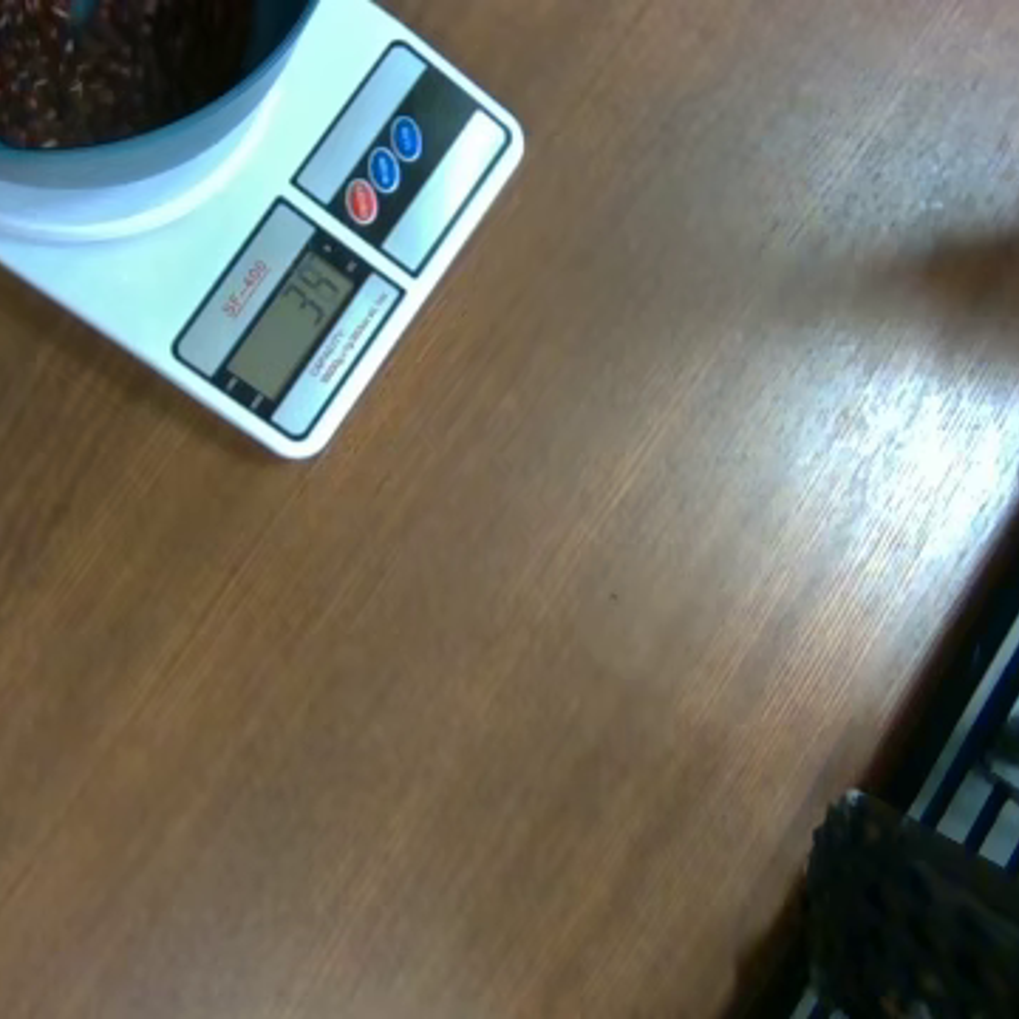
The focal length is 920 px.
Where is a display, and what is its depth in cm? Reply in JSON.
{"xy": [315, 292], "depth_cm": 32.4}
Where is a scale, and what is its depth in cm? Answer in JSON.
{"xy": [250, 264], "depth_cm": 31.8}
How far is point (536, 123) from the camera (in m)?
0.358
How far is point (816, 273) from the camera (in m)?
0.372
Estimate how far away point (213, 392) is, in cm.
31.7
